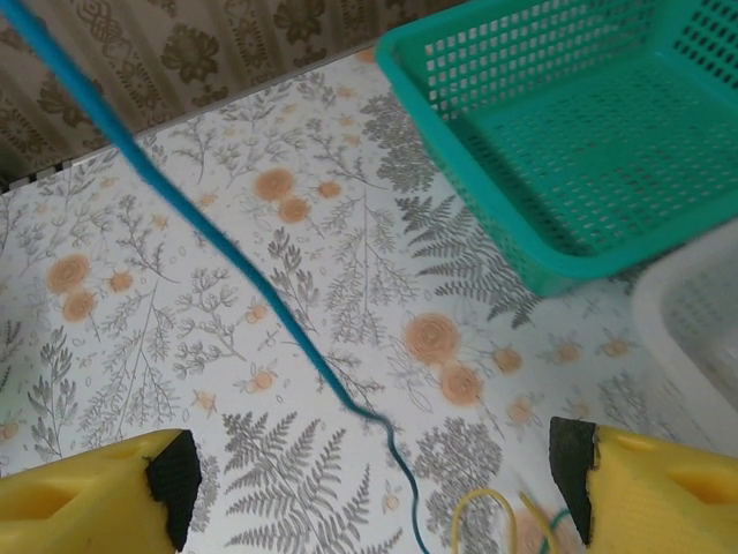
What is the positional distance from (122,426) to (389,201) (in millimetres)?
279

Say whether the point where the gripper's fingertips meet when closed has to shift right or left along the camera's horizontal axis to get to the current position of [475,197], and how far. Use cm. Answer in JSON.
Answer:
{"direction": "right", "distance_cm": 6.2}

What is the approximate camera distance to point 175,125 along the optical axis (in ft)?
1.625

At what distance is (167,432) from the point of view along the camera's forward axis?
87mm

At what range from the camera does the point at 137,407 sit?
0.334 metres

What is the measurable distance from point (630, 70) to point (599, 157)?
134mm

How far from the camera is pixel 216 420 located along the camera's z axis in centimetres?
32.3

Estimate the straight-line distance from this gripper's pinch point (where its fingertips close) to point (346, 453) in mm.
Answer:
228

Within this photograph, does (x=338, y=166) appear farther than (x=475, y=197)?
Yes

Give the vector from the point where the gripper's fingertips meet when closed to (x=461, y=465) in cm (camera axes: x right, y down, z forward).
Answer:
(5.7, 8.8, 20.0)

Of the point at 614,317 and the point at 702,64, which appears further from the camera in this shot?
the point at 702,64

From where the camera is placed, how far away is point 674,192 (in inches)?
15.09

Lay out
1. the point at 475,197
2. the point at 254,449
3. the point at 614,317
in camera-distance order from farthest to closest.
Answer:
the point at 614,317
the point at 254,449
the point at 475,197

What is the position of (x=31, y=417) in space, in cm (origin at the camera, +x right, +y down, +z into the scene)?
(-25.9, 10.7, 33.8)

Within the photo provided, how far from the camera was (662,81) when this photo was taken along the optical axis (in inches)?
17.83

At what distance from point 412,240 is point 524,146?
149 millimetres

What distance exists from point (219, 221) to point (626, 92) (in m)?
0.421

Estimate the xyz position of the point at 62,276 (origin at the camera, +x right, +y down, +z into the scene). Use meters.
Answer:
(-0.280, 0.000, 0.403)

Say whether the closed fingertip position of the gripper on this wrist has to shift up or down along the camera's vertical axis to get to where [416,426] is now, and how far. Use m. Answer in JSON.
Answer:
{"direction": "down", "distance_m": 0.067}

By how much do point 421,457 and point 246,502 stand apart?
119 mm

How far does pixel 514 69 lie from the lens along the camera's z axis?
0.425m

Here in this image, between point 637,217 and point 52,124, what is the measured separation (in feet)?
2.041

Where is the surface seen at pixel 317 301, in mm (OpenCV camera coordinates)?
(-44, 20, 365)

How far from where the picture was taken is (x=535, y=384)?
1.035 feet

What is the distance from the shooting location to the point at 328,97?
1.617ft

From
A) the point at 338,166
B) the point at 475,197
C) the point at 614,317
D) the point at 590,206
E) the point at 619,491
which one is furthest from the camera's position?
the point at 338,166
